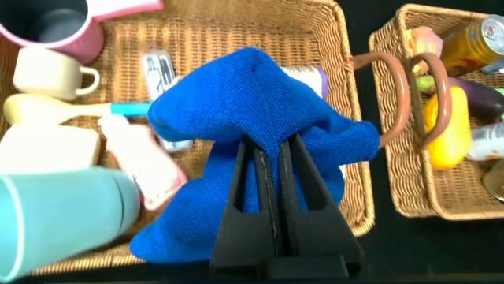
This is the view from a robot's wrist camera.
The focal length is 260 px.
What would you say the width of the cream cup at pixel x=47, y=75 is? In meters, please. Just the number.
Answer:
0.045
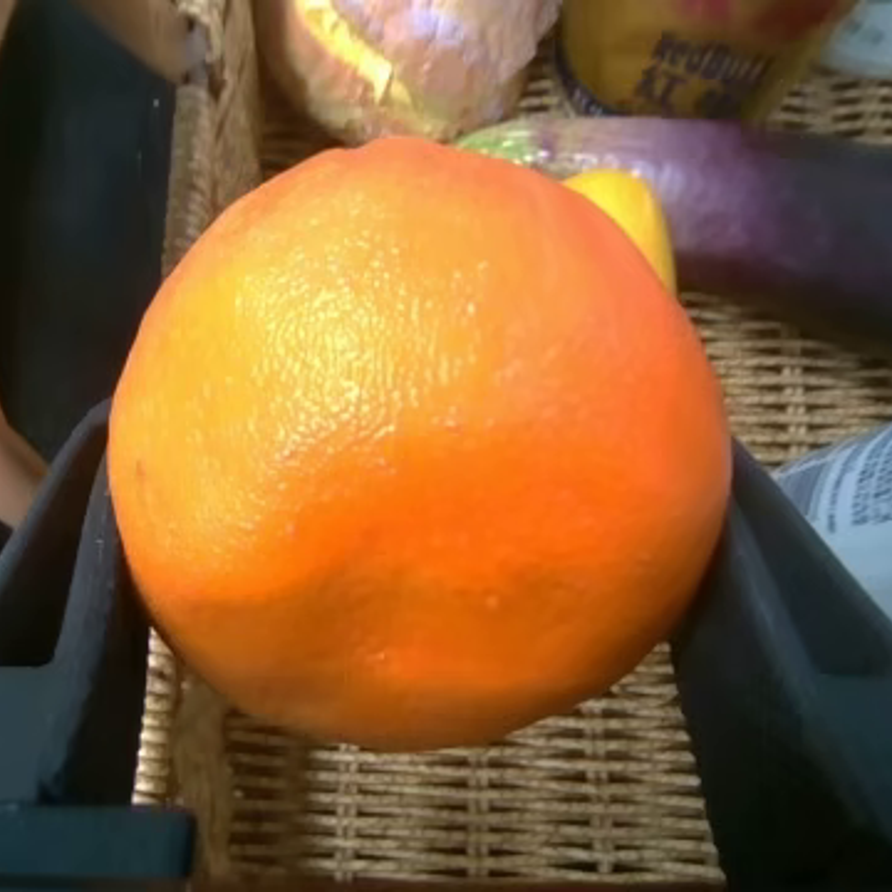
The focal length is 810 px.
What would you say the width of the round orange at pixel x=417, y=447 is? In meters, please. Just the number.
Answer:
0.067
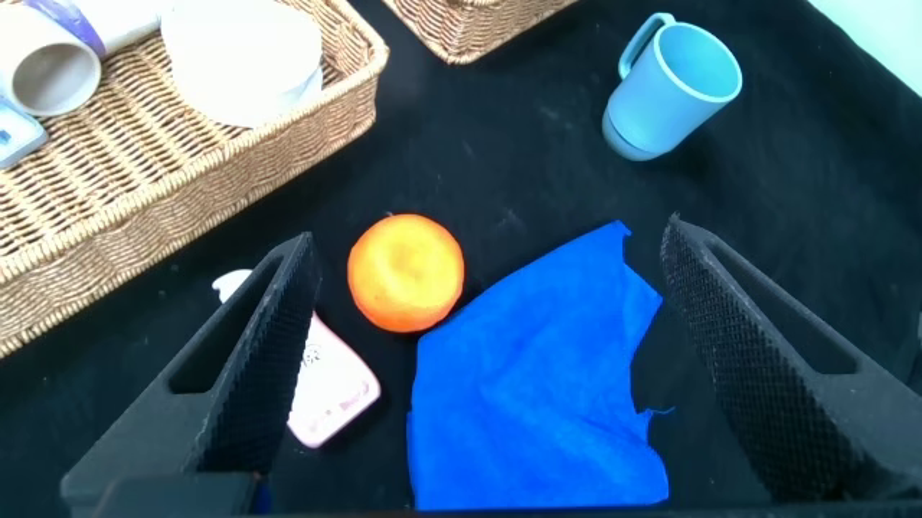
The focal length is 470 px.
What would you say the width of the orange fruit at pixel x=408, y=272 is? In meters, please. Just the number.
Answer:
0.071
